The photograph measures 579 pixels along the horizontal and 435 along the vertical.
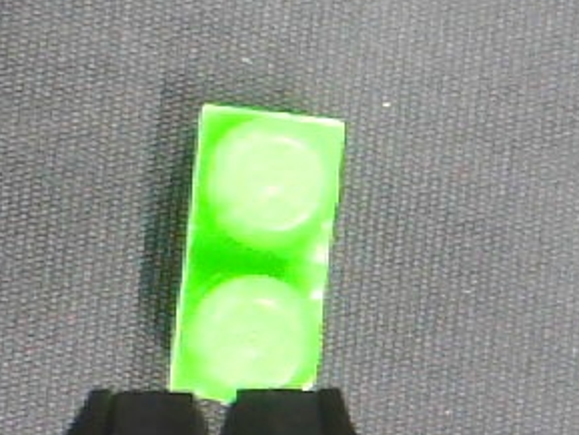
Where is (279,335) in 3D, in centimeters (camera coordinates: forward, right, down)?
(19.8, -0.2, 2.3)

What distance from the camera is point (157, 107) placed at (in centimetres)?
24.1

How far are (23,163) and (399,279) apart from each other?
0.319 feet

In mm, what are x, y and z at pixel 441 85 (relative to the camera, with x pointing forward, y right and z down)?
(249, 37, -33)

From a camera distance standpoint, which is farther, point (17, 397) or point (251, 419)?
point (17, 397)

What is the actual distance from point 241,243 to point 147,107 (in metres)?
0.055

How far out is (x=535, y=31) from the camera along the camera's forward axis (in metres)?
0.250

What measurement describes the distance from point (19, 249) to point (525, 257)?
4.93 inches

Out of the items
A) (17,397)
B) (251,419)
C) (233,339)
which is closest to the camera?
(251,419)

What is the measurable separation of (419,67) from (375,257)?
4.8 centimetres

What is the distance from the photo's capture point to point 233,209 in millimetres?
199

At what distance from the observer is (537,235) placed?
0.253m

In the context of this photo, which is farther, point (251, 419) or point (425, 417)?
point (425, 417)

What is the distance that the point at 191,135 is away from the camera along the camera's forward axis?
243 millimetres

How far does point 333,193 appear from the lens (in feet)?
0.666

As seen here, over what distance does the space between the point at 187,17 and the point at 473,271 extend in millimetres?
95

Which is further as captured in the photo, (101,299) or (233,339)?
(101,299)

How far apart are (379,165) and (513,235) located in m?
0.037

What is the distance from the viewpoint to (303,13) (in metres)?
0.244

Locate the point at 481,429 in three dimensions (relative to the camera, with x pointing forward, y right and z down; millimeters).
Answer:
(253, 47, 52)

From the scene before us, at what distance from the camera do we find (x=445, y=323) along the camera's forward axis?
25.2 centimetres

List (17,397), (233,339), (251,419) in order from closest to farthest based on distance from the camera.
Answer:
1. (251,419)
2. (233,339)
3. (17,397)

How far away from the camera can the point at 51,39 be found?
237 mm
